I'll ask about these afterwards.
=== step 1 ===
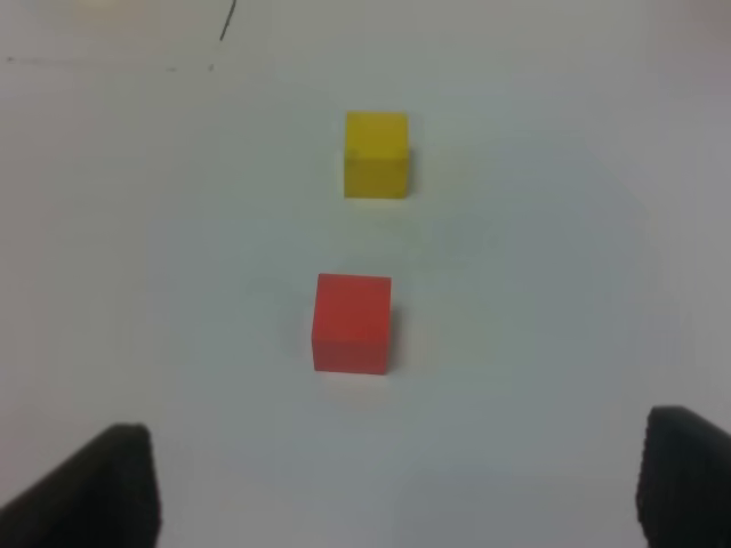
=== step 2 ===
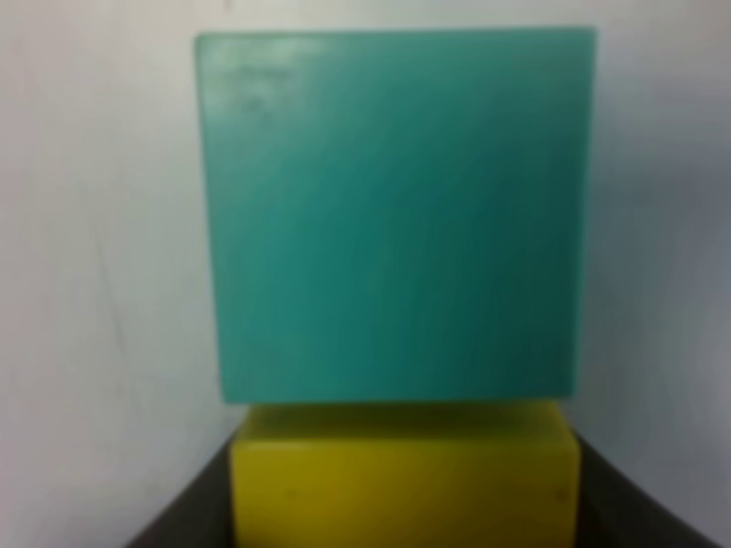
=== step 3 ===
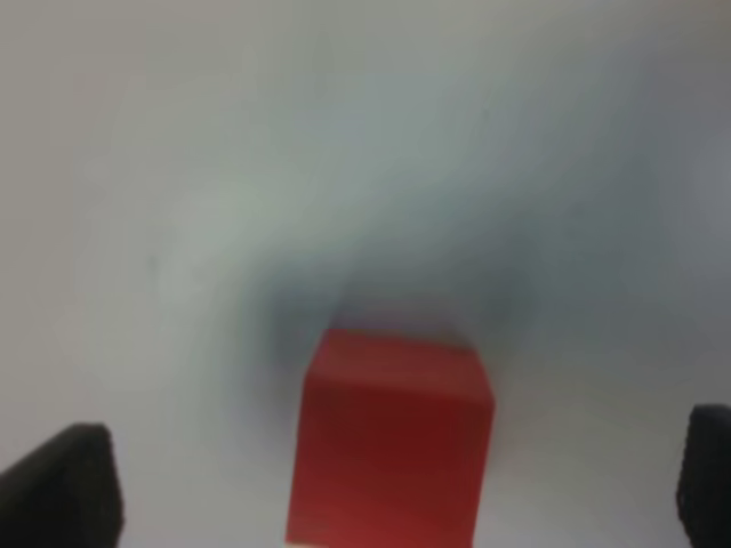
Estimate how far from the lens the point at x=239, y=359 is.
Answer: About 18.6 cm.
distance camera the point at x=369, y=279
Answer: About 18.2 cm.
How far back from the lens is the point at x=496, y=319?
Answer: About 18.2 cm.
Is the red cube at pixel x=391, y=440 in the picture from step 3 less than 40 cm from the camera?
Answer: Yes.
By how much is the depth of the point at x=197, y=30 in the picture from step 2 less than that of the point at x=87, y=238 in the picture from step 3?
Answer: 7.9 cm.
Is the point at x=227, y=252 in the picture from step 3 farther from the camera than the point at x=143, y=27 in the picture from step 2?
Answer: Yes.
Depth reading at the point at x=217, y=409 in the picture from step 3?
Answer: About 18.8 cm.
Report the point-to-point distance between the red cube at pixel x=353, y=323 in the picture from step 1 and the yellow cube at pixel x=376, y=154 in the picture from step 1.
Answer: About 12.1 cm.
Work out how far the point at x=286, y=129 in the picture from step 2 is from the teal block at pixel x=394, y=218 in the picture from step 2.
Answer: About 1.6 cm.
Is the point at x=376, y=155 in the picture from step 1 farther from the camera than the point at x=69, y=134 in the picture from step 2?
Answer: Yes.
